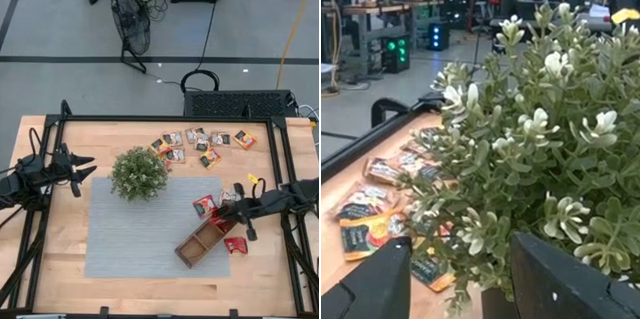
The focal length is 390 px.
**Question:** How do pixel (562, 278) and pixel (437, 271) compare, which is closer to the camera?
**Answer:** pixel (562, 278)

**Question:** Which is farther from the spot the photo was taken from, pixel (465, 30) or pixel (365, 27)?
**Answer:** pixel (465, 30)

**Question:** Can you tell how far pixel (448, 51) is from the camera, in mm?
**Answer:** 5367

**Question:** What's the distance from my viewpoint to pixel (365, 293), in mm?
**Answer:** 66

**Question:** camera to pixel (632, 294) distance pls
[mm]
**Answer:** 71

